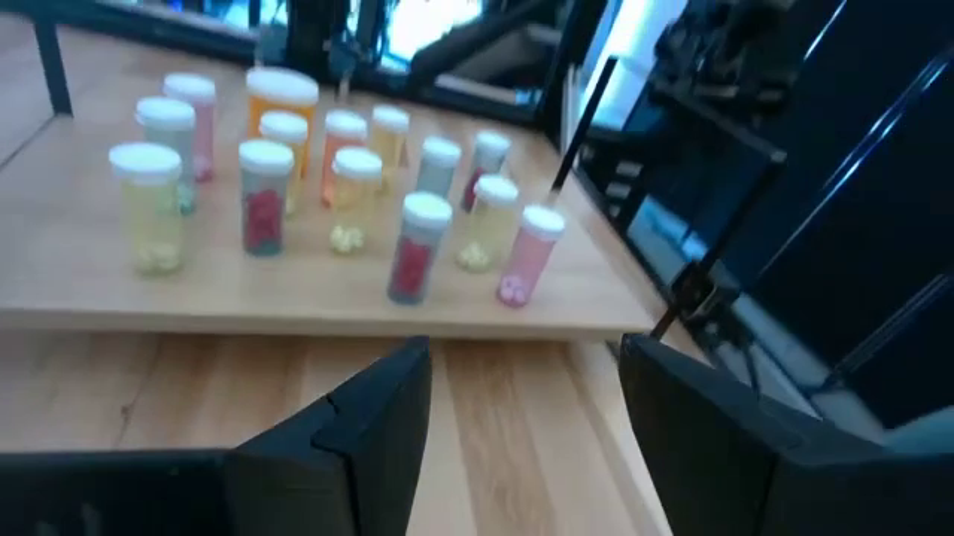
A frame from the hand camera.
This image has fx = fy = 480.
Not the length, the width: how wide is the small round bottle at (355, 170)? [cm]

around 2.4 centimetres

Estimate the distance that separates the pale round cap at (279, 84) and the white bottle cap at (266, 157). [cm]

around 9.4 centimetres

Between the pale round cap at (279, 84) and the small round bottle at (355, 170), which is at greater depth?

the pale round cap

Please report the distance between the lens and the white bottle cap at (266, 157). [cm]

around 24.1 centimetres

